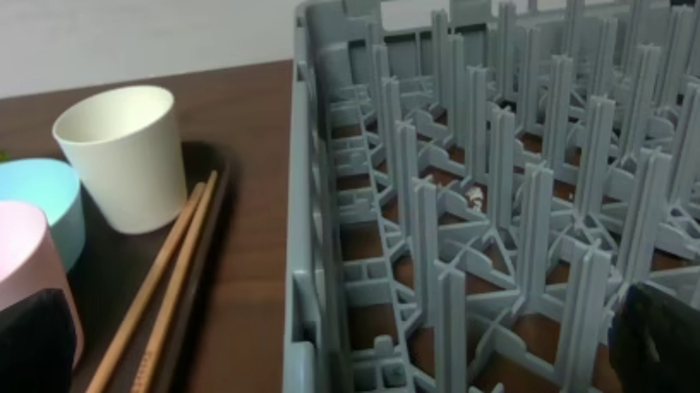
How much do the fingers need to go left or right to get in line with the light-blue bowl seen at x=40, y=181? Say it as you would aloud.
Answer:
left: twenty-one centimetres
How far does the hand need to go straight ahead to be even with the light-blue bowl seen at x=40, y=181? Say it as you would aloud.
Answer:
twenty-six centimetres
